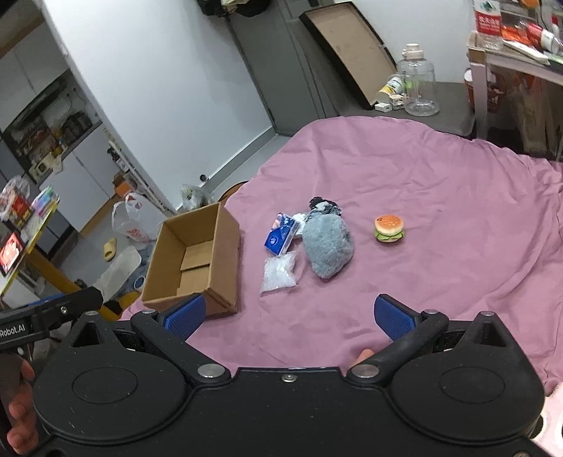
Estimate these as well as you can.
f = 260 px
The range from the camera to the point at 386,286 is 36.5 cm.
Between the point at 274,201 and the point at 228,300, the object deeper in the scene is the point at 274,201.
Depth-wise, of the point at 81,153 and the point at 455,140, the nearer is the point at 455,140.
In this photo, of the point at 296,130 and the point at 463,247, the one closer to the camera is the point at 463,247.
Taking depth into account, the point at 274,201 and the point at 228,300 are 26.5 cm apart.
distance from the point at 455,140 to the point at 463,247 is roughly 30.5 cm
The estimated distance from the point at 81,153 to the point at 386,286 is 261.7 cm.
